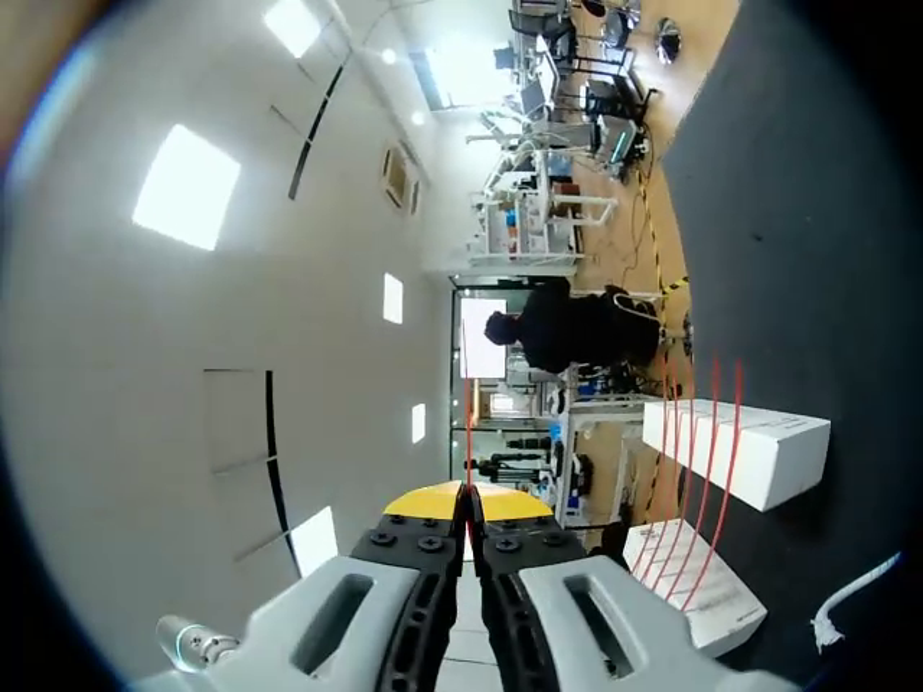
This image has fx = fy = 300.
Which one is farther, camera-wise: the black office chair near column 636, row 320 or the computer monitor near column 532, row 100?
The computer monitor.
